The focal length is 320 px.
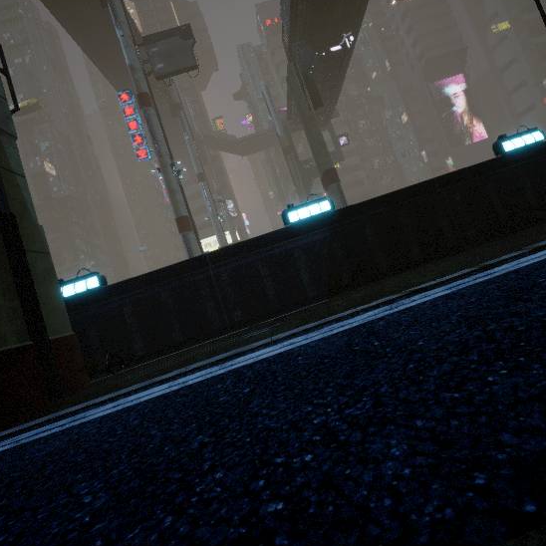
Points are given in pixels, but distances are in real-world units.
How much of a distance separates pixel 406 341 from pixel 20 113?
203ft

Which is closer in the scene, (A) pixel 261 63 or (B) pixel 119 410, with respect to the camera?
(B) pixel 119 410

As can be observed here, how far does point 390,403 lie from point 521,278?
2.37m

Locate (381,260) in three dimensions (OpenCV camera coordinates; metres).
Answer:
(2.63, -0.31, 7.55)

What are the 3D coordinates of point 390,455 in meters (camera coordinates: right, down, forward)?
(0.40, 0.62, 1.10)

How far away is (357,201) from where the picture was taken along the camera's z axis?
2330 inches

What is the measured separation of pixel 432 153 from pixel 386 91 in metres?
16.2

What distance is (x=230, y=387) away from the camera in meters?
2.76

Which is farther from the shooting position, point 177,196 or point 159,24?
point 159,24

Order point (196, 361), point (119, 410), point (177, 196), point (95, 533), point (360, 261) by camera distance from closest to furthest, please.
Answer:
point (95, 533) < point (119, 410) < point (196, 361) < point (360, 261) < point (177, 196)

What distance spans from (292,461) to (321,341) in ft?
6.67

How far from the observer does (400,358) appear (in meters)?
1.99

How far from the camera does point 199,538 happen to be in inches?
41.9

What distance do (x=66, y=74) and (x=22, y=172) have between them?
89794mm

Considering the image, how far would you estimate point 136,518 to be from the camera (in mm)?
1314

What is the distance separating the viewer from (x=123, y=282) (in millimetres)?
7856

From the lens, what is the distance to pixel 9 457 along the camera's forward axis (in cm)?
308

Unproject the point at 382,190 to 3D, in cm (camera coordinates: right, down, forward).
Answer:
(2249, -1694, 6344)

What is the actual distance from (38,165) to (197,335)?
73018 millimetres

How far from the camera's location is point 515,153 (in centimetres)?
771

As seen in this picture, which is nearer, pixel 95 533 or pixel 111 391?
pixel 95 533

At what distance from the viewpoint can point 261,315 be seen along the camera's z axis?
7585 millimetres

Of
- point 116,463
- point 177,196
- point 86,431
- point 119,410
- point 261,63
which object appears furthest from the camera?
point 261,63
